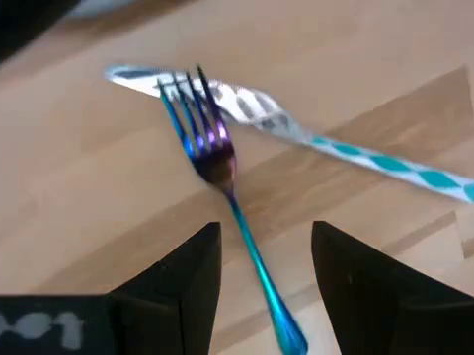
Estimate how far the fork near [209, 149] sits to the left or right of the gripper tips. -> Left by 27 mm.
Which direction, left or right, aligns the end effector with the teal handle near [457, 186]? -> Right.
How much higher or lower than the tool line is the fork near [209, 149], as seen by the wrist camera? -> Up by 13 mm.
how much further forward from fingertips to the fork near [209, 149] -> 69 mm.
How much does the wrist need to advance for the fingertips to be even with the teal handle near [457, 186]? -> 88 mm.
